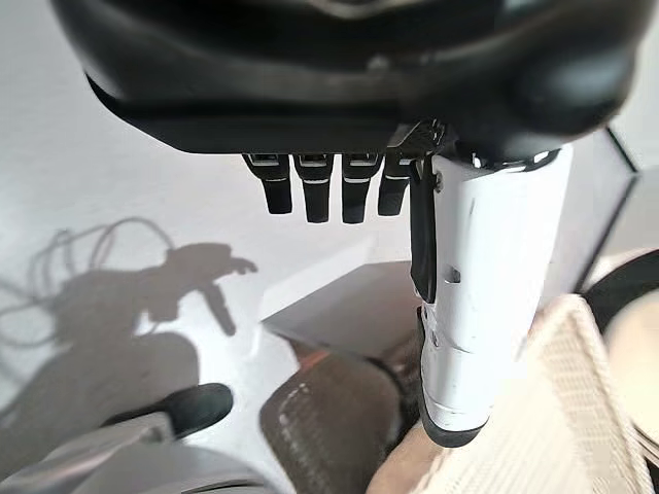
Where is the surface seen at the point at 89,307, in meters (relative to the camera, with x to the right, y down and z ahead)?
(-0.381, 0.098, 0.509)

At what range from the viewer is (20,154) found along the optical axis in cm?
51.4

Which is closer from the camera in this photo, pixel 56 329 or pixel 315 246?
pixel 56 329

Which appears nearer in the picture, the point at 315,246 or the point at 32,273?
the point at 32,273

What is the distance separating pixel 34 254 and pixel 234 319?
310 mm

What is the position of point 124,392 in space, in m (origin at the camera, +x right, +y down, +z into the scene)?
(-0.324, 0.227, 0.505)

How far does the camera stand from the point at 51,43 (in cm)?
56.0

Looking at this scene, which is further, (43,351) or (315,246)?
(315,246)

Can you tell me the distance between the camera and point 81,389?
0.485 meters

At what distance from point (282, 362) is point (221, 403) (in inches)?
4.62

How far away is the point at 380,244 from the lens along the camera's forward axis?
0.746m

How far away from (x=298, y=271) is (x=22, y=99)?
0.532 metres

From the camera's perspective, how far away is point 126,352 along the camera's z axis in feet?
1.694

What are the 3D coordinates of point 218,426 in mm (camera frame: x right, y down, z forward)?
(-195, 302, 547)

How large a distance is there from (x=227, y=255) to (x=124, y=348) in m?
0.211

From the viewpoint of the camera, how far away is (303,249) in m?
0.669

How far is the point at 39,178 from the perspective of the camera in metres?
0.519

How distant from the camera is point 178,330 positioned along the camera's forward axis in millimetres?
551

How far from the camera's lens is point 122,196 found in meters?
0.559

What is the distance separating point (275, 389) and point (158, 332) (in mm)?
221

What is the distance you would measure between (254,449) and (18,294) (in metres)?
0.431
